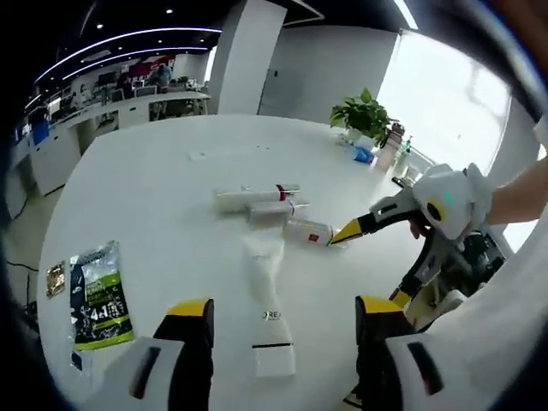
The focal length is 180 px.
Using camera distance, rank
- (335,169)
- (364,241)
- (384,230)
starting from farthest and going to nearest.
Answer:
(335,169)
(384,230)
(364,241)

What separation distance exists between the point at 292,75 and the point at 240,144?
9.744 ft

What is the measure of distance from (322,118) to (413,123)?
1.39 metres

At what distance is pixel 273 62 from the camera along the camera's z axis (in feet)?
8.55

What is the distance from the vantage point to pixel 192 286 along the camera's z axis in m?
0.20

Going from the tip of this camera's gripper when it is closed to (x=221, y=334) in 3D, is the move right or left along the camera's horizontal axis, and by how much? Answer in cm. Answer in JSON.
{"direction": "left", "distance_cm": 6.5}

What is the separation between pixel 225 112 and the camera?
2.25 metres

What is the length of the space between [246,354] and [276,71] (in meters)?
3.87

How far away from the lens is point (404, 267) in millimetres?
307

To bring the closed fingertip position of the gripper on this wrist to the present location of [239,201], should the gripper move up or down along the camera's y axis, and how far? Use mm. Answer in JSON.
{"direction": "up", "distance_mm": 77}

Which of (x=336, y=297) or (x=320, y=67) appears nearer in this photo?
(x=336, y=297)

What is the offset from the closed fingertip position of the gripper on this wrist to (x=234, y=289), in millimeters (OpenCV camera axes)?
(-58, 41, 85)

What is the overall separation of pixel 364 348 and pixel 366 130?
980 millimetres

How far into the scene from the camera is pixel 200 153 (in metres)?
0.46

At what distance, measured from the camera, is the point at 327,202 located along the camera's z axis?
0.41 m

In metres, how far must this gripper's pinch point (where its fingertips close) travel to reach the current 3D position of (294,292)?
0.12

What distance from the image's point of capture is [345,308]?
22.1 centimetres

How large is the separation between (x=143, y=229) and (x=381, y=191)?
0.68m

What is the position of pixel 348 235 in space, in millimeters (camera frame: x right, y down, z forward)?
(85, 23, 223)

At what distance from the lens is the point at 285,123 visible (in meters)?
1.00

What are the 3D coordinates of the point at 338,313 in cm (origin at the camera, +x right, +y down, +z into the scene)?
(7.7, 13.1, 21.3)

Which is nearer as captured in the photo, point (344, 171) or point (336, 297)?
point (336, 297)

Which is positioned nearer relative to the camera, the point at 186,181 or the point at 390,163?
the point at 186,181

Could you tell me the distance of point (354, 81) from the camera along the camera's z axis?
73.25 inches

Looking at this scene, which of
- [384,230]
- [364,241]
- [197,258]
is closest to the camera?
[197,258]

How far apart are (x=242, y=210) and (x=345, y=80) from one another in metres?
2.73

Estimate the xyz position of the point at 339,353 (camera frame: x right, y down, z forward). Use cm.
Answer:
(7.1, 16.8, 16.9)
